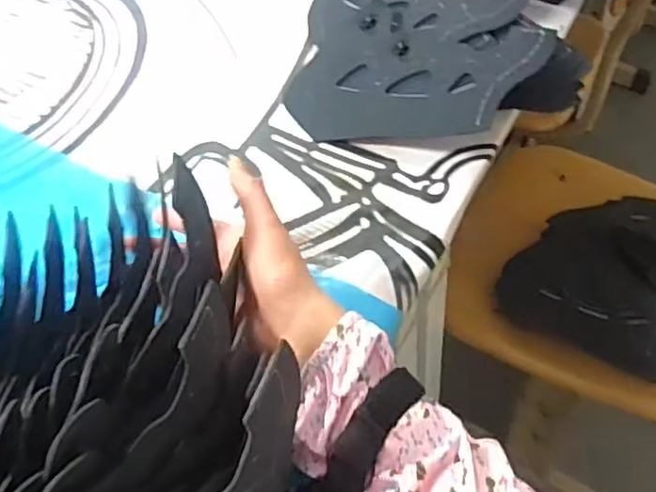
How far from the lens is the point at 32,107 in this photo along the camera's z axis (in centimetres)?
56.6

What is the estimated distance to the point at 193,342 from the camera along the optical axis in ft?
1.00

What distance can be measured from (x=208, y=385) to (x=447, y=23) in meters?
0.33

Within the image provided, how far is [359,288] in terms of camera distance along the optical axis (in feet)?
1.45

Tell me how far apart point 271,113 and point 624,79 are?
1099mm

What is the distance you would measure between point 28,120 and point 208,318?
13.67 inches

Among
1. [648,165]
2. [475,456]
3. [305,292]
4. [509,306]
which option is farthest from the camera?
[648,165]

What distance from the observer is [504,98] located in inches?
18.38

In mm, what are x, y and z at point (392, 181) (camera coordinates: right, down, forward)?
(51, -52, 489)

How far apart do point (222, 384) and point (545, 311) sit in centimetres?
49.8

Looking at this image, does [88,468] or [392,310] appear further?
[392,310]

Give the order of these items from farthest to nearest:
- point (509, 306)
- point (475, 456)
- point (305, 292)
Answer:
point (509, 306) > point (305, 292) > point (475, 456)

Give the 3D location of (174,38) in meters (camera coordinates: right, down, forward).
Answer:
(-0.148, -0.202, 0.604)

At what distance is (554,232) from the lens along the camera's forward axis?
2.505 feet

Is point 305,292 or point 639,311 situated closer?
point 305,292

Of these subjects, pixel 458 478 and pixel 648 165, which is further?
pixel 648 165

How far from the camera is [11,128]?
21.72 inches

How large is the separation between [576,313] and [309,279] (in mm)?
449

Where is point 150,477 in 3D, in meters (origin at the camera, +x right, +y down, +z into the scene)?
(-0.079, 0.103, 0.307)

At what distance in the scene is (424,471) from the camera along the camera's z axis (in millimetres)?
312

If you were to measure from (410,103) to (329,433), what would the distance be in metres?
0.27

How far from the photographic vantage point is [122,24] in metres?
0.62

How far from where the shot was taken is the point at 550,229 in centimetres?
77.0
